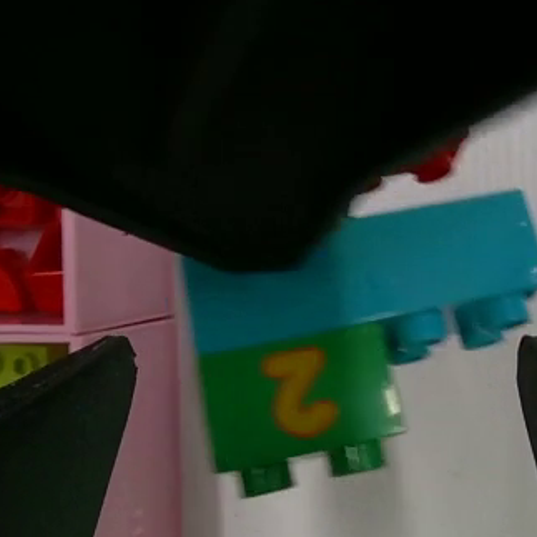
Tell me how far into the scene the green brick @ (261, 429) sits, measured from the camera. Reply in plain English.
It's roughly 4 in from the lens.
